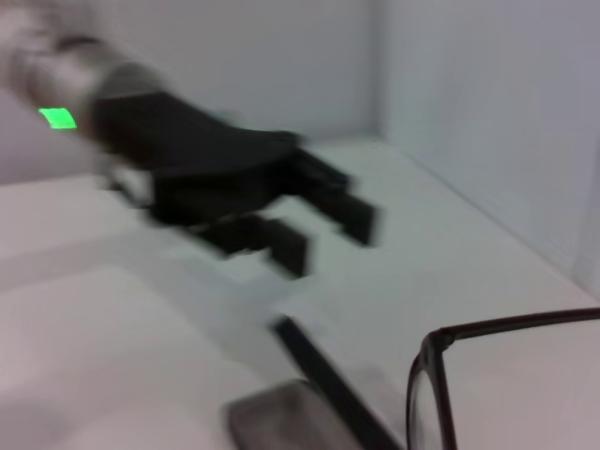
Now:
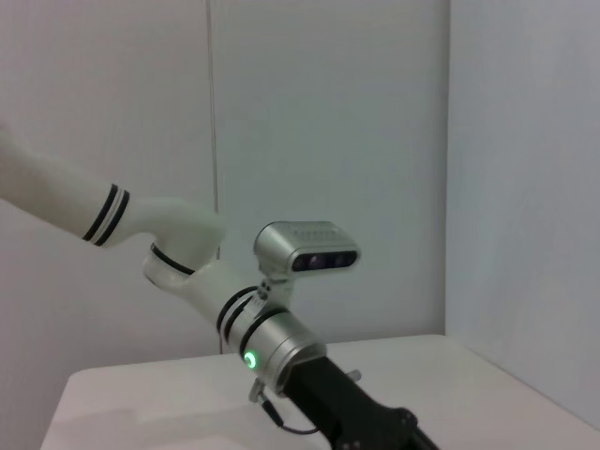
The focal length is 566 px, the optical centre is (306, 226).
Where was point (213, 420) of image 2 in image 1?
[112, 264]
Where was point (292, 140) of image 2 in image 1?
out of view
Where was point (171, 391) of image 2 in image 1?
[60, 227]
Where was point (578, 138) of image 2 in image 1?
out of view
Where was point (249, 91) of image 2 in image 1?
out of view
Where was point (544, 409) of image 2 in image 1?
[478, 226]
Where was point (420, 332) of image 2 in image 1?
[351, 134]
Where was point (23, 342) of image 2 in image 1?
out of view
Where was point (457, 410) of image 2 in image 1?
[387, 233]
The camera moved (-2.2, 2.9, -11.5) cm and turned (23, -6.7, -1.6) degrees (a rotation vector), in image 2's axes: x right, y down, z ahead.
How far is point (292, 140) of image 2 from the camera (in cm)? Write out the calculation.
Match in image 1: out of view, so can't triangulate
Estimated depth ≈ 81.3 cm
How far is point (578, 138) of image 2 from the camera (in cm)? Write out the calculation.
Match in image 1: out of view, so can't triangulate
Estimated depth ≈ 60.8 cm
